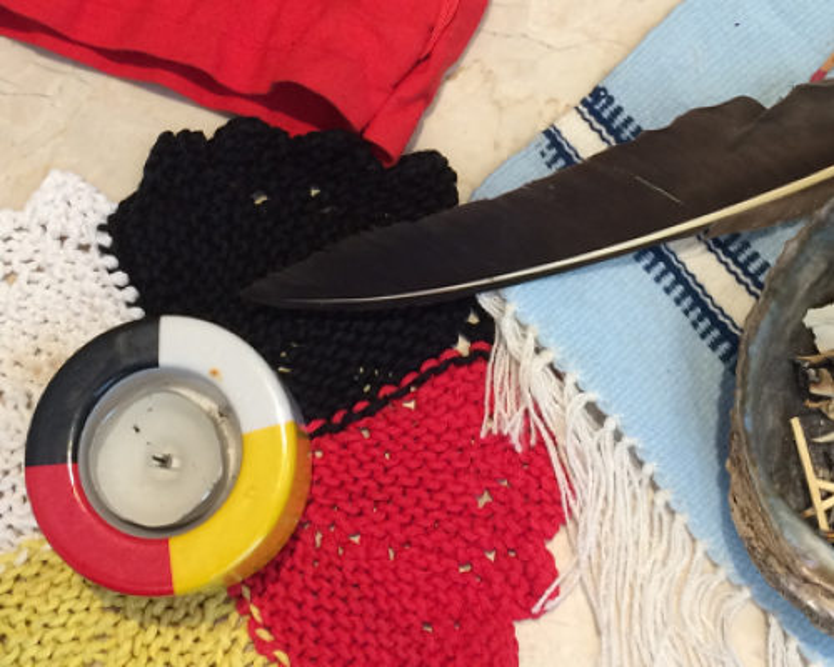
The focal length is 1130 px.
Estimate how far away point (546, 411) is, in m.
0.317
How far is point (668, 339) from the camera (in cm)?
31.8
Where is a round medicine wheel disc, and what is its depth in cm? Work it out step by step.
Pixel: (219, 529)
Endpoints: (25, 459), (309, 469)
Apparent size = sqrt((309 - 25)**2 + (469 - 459)**2) = 284 px
Actual size ~ 7.0 cm
Depth = focal length * actual size / apparent size = 1130 * 7.0 / 284 = 27.9 cm
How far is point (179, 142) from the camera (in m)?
0.322
